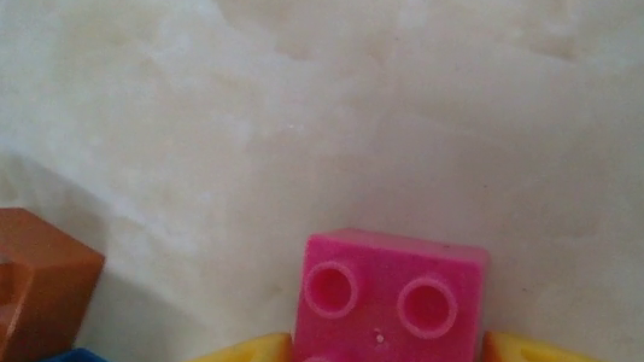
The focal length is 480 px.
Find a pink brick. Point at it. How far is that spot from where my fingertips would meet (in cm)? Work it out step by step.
Where the fingertips would meet: pixel (389, 356), depth ≈ 9.3 cm
Pink brick: pixel (390, 302), depth ≈ 8.2 cm
Ahead = object depth - fingertip depth = 8.2 - 9.3 = -1.1 cm
Right of the fingertips ≈ 0.0 cm
Down from the fingertips ≈ -1.4 cm
Total distance = √(ahead² + right² + down²) = √((-1.1)² + 0.0² + (-1.4)²) = 1.8 cm
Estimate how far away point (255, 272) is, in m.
0.108
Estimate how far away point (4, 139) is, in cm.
12.9
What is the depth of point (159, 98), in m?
0.117
